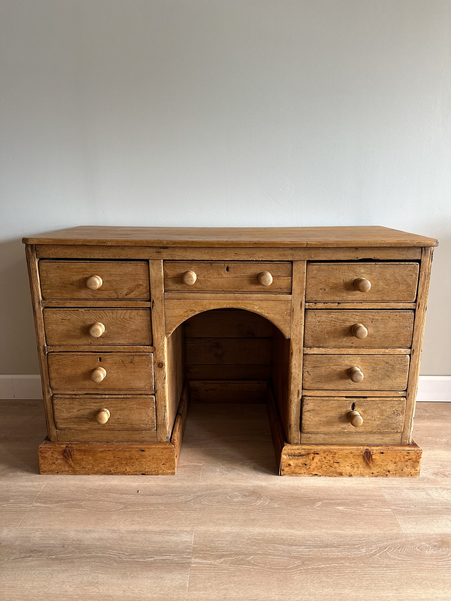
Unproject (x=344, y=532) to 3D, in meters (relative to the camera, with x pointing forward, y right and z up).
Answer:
(1.29, 0.38, -0.74)

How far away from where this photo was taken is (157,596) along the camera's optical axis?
1083 millimetres

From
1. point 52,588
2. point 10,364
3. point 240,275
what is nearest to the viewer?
point 52,588

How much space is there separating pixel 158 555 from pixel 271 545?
0.34m

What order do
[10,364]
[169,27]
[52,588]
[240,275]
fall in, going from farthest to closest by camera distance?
[10,364] → [169,27] → [240,275] → [52,588]

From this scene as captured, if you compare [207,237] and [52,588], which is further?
[207,237]

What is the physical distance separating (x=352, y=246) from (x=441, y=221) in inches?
32.8

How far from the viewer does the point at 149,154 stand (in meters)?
1.90

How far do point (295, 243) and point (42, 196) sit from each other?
4.22ft

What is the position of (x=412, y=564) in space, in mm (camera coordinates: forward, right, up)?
(1176, 541, -767)

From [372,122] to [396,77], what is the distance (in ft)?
0.68

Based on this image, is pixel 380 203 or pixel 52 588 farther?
pixel 380 203

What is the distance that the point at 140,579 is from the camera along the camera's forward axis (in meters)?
1.14

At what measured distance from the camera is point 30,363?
2135 millimetres

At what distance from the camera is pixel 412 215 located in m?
1.94

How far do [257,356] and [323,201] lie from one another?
33.0 inches

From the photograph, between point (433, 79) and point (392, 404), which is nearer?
point (392, 404)

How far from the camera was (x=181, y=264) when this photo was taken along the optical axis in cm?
143

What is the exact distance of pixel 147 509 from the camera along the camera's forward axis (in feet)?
4.57

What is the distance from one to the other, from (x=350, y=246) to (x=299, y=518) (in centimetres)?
93

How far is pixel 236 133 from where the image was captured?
187cm

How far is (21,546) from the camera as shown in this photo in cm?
124

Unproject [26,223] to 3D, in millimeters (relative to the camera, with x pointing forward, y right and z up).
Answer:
(1970, -967, 374)
